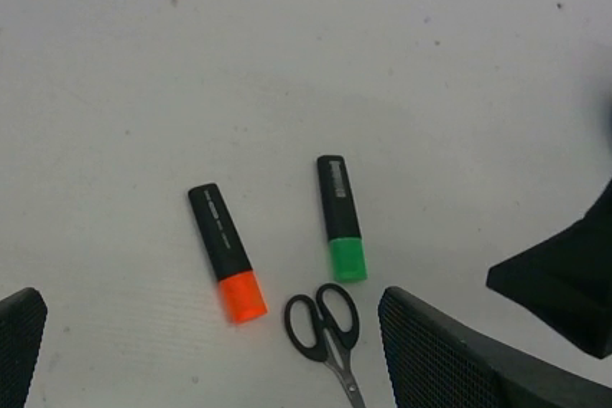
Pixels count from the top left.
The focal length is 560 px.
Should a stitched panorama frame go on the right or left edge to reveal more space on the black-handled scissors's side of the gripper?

Right.

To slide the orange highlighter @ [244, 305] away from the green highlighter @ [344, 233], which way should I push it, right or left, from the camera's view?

Left.

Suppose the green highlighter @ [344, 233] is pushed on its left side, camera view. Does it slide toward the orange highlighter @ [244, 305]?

No.

